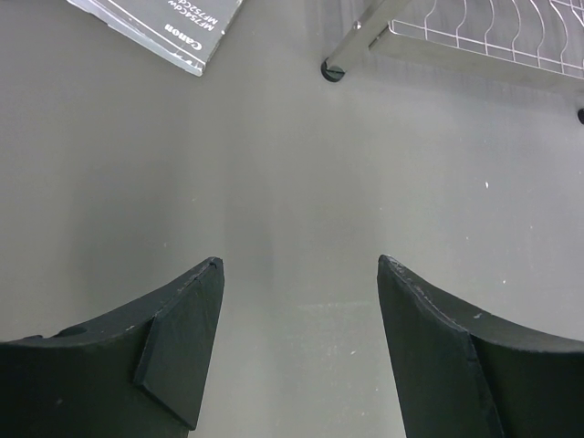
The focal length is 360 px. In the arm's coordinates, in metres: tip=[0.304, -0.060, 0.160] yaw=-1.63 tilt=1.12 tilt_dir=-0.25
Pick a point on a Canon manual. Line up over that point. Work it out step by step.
Canon manual: pixel (173, 27)
Spot straight below the gripper: (234, 281)
Gap right in the image ≈ -0.061 m
Gap up in the image ≈ 0.199 m
Image right, in the arm's axes = (cos(yaw), sin(yaw)) = (cos(-1.63), sin(-1.63)) = (-0.059, -0.998)
Image up, in the arm's axes = (-sin(yaw), cos(yaw)) = (0.998, -0.059)
Move = gap right × image right + gap up × image up = -0.061 × (-0.059, -0.998) + 0.199 × (0.998, -0.059) = (0.202, 0.049) m
Goal = tip + move = (0.304, -0.060) + (0.202, 0.049) = (0.506, -0.011) m
Length of the move = √(0.202² + 0.049²) = 0.208 m
Lined up before moving (within 0.02 m)? 0.208 ≥ 0.02, so no
